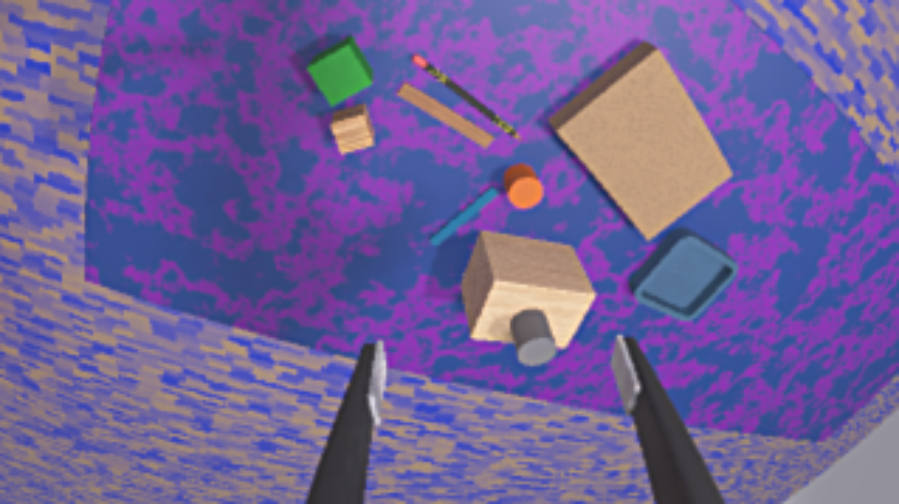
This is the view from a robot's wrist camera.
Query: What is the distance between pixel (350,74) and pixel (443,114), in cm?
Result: 9 cm.
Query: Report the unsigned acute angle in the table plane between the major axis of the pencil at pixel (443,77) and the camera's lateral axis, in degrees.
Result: 40°.
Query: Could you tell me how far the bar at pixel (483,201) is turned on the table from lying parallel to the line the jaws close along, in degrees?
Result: 42°.
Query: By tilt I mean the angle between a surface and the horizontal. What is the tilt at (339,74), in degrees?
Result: 1°.
